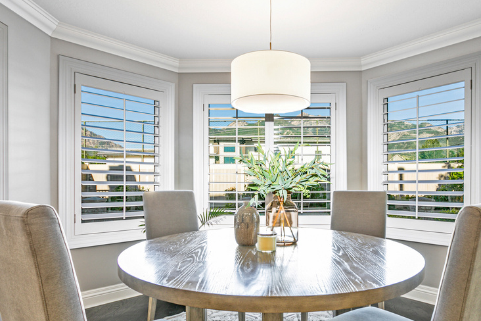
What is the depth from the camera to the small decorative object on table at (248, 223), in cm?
169.6
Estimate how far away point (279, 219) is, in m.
1.716
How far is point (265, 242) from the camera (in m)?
1.555
